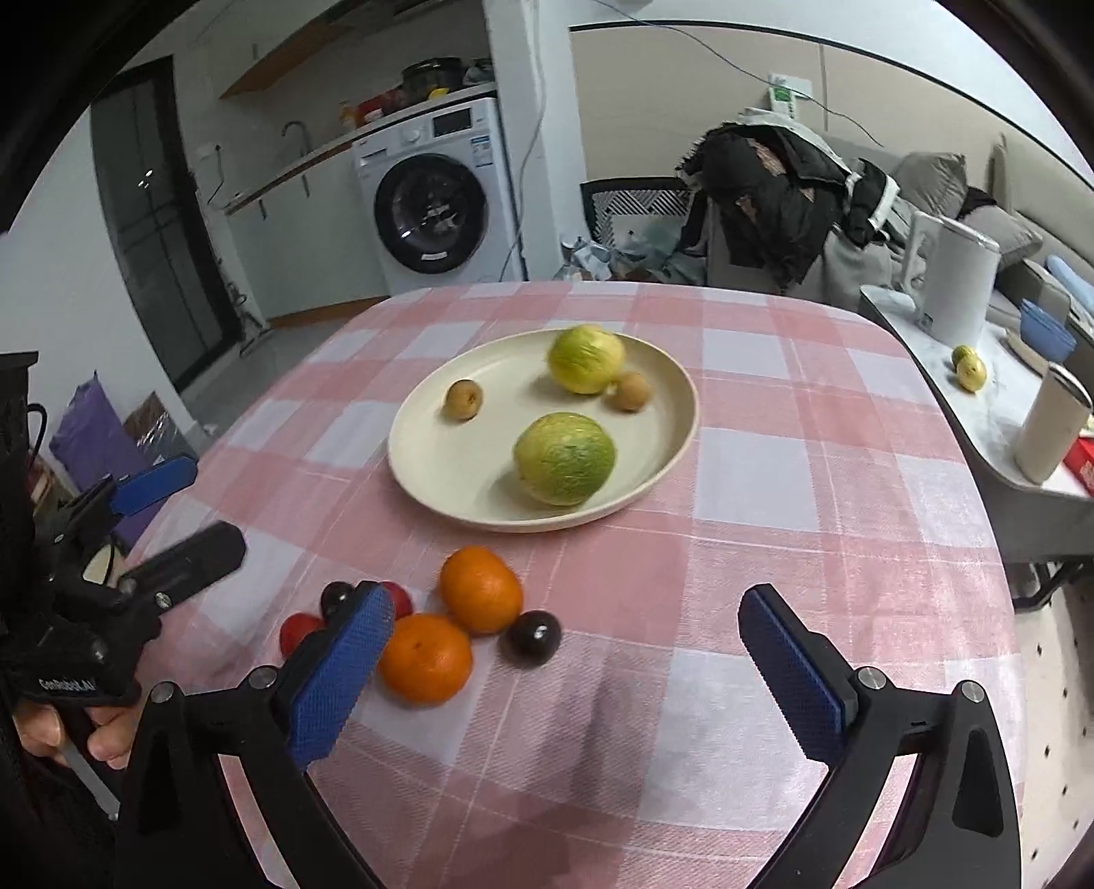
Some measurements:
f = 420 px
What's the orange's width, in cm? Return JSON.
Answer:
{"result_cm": 3.8}
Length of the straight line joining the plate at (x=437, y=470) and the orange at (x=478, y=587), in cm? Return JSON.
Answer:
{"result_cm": 11.8}
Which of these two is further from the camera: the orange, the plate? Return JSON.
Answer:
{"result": "plate"}
